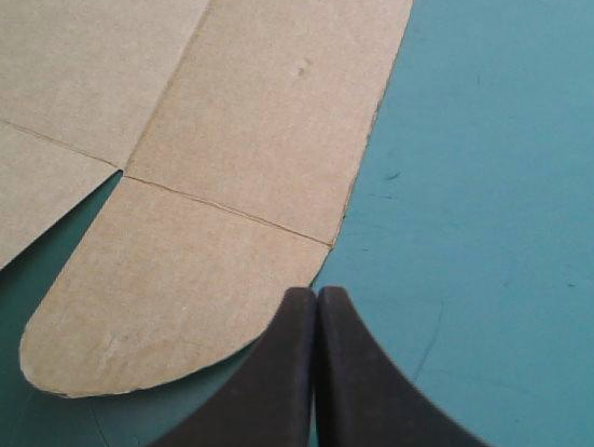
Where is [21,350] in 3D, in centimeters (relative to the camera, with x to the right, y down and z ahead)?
(-10.6, 4.8, 21.4)

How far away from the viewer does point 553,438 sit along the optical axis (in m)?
0.213

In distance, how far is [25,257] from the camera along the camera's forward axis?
0.743ft

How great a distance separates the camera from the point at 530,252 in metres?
0.238

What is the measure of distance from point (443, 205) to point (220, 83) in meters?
0.123

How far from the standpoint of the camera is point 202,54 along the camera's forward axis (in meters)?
0.265

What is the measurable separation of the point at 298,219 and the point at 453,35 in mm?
135

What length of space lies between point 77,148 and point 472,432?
206 millimetres

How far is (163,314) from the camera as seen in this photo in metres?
0.221

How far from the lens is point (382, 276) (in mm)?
231

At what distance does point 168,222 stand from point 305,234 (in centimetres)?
6.0

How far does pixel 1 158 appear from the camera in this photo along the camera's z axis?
0.788 feet

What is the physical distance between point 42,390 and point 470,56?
0.247 metres

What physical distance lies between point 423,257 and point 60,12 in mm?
217

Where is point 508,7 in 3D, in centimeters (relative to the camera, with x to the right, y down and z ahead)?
(11.6, -11.9, 28.5)

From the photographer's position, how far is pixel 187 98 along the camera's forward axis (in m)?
0.256

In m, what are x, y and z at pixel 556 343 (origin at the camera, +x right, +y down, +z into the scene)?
(0.108, 0.050, 0.226)

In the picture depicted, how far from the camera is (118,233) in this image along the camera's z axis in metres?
0.231
